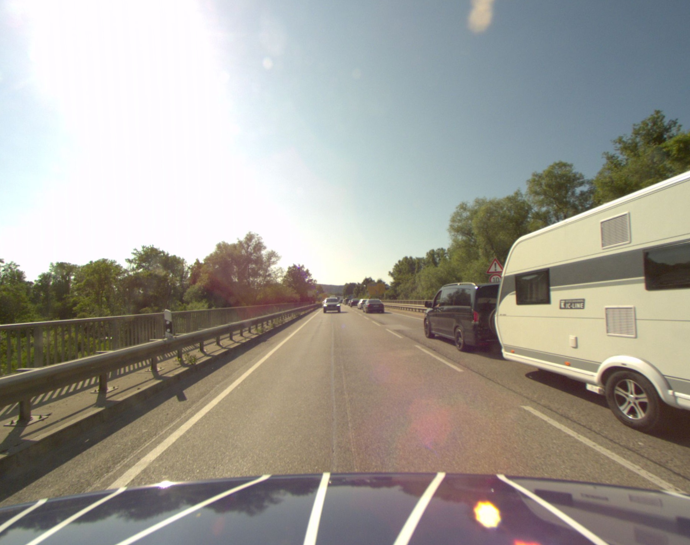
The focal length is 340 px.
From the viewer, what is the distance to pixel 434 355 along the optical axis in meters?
9.12

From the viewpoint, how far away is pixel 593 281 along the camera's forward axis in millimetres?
4278

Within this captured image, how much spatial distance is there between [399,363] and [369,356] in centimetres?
128

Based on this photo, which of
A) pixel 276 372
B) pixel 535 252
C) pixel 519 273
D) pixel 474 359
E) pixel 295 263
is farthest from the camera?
pixel 295 263

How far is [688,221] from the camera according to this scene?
10.5 feet

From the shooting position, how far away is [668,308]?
11.0 feet

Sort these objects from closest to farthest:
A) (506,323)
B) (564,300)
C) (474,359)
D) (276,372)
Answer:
1. (564,300)
2. (506,323)
3. (276,372)
4. (474,359)

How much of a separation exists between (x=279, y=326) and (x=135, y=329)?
11.4 metres

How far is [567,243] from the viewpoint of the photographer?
475 centimetres

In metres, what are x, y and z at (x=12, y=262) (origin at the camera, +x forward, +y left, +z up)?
(68.72, 71.10, 2.01)

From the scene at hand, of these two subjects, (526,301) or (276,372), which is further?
(276,372)

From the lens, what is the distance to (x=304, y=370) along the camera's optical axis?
7660 mm

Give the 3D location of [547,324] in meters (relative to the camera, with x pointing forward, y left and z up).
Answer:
(5.17, -2.97, -0.79)

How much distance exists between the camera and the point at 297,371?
7.54 m

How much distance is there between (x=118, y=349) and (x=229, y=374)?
245cm

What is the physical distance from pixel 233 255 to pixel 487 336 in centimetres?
4833

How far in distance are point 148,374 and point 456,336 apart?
7733 mm

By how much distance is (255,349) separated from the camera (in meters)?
11.2

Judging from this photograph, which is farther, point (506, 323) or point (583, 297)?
point (506, 323)

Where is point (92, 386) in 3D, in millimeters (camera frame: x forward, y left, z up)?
(4242, 3412, -1521)

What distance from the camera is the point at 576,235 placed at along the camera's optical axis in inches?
181

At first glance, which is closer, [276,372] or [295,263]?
[276,372]

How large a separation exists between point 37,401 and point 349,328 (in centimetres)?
1451
